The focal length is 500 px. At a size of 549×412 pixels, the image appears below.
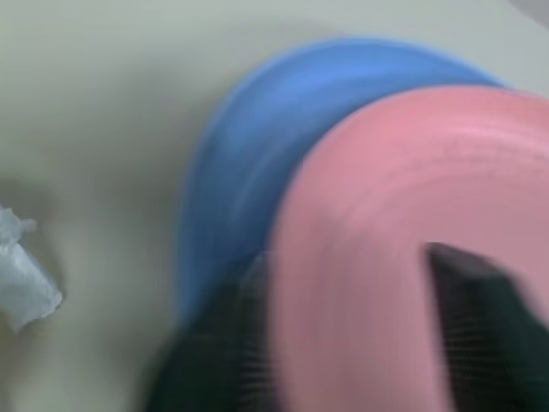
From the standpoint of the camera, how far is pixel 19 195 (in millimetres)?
142

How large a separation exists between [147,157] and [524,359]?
13.0cm

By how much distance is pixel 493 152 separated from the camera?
0.188m

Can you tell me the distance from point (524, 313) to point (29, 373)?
0.351ft

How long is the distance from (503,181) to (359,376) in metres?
0.108

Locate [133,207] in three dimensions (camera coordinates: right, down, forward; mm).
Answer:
(-42, 1, 153)

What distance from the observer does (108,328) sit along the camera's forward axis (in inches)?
5.10

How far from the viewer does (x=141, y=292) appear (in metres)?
0.138

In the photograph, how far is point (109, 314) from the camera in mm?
132

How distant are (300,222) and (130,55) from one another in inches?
3.80

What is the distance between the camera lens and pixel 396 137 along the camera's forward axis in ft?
0.562

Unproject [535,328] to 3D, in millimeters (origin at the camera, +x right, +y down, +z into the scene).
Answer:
(37, 17, 67)

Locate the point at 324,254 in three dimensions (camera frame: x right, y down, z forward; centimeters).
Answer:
(1.4, 1.4, 14.1)

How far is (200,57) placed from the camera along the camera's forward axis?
0.199 m

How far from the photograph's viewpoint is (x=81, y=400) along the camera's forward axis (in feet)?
0.385

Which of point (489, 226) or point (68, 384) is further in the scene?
point (489, 226)

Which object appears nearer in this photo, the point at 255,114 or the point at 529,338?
the point at 529,338

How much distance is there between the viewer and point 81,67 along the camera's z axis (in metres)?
0.176

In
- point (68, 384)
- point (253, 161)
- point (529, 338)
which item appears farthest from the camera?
point (253, 161)

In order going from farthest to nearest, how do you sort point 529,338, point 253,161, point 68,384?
point 253,161 → point 68,384 → point 529,338

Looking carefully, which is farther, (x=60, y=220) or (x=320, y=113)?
(x=320, y=113)

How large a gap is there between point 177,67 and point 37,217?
0.267 feet

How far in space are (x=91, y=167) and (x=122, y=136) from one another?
0.017 metres
